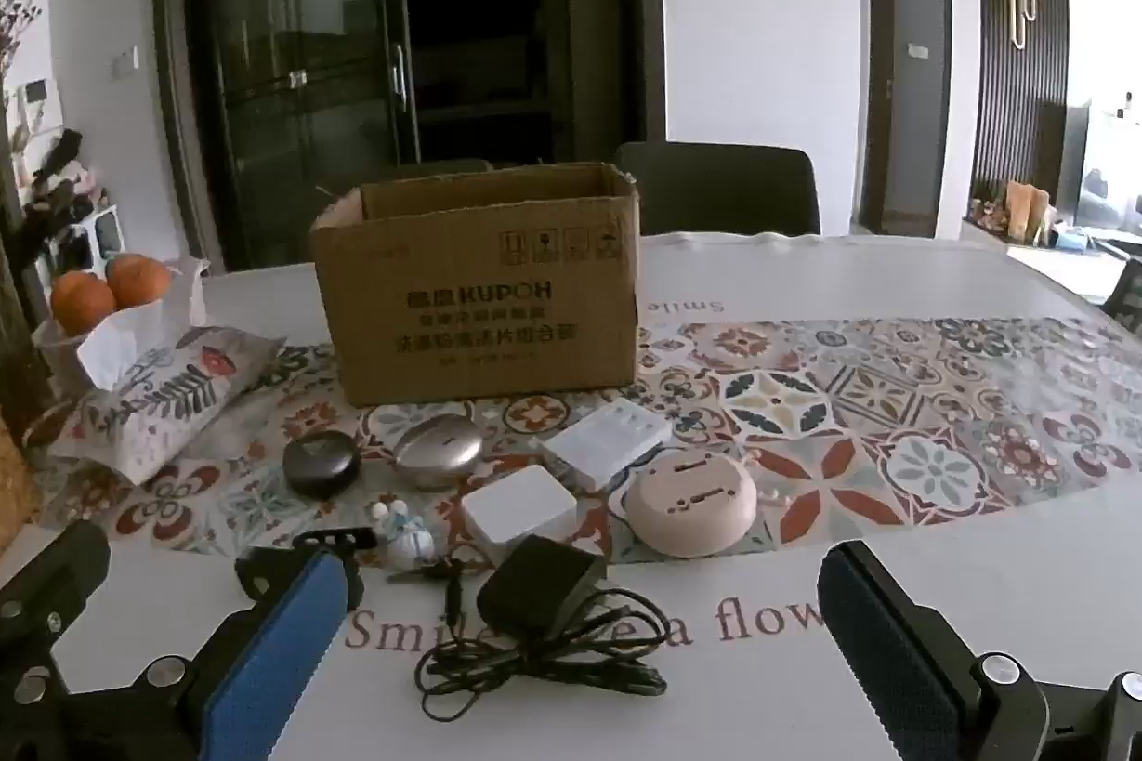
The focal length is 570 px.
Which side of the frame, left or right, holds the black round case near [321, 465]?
left
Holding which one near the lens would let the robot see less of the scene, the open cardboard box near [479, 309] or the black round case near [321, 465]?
the open cardboard box
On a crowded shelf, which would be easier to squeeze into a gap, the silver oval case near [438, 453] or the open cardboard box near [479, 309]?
the silver oval case
